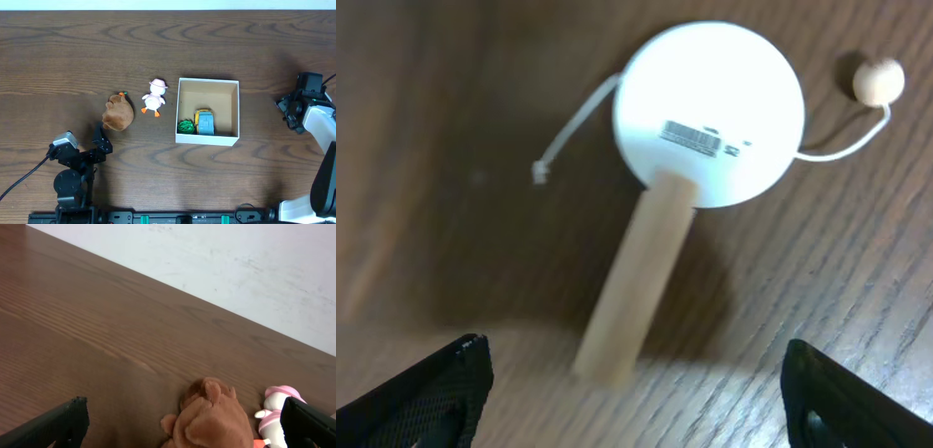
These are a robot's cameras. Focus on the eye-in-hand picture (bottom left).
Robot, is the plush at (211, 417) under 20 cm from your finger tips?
yes
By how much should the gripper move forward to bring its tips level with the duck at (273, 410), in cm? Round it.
15 cm
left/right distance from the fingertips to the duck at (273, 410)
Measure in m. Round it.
right by 0.14 m
